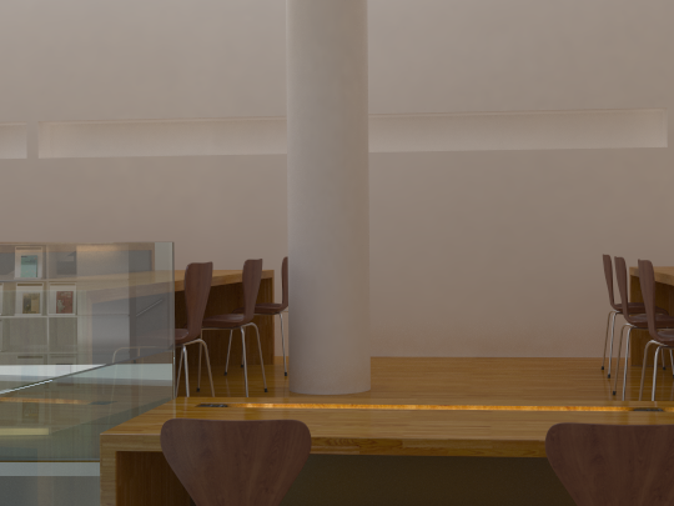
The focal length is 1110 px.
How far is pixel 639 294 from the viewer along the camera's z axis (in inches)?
265

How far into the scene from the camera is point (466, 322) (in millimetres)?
7400

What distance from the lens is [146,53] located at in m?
7.72

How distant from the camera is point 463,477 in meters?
3.72

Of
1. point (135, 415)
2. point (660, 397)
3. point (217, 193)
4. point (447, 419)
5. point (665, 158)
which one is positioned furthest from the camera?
point (217, 193)

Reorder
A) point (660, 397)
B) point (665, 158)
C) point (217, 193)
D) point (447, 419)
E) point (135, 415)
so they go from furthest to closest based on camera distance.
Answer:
point (217, 193) > point (665, 158) > point (660, 397) > point (135, 415) > point (447, 419)

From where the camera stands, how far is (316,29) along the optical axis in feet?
18.4

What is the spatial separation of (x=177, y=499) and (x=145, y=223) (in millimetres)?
4215

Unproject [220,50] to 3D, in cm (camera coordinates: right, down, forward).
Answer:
(-80, -139, 764)

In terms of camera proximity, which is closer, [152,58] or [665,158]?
[665,158]

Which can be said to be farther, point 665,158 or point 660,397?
point 665,158

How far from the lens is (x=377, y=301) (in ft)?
24.6

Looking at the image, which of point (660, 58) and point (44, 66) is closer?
point (660, 58)

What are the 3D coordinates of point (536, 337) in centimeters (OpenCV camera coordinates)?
(133, 57, 733)

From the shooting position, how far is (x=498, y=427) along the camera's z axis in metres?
3.16

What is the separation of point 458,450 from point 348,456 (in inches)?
33.3

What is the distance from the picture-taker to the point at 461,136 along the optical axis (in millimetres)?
7613

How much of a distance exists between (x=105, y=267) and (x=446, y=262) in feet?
12.5

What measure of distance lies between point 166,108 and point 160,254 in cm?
396

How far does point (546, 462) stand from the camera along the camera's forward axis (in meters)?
3.68

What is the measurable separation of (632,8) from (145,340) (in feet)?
15.2

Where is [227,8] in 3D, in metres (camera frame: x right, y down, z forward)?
(-0.75, -1.68, 7.63)

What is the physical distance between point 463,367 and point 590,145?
1869 mm
